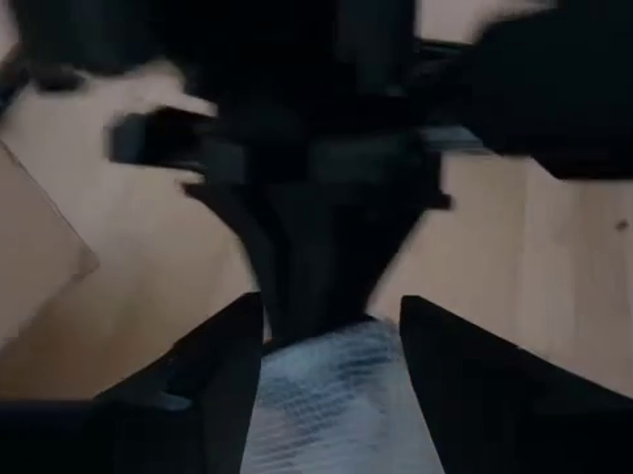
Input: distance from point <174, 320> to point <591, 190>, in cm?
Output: 40.9 centimeters
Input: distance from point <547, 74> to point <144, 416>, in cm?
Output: 7.7 centimeters
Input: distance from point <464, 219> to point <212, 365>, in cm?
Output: 37.7 centimeters
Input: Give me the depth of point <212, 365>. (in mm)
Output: 67 millimeters
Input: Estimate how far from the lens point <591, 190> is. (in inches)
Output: 16.5 inches
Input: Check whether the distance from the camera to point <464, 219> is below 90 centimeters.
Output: Yes
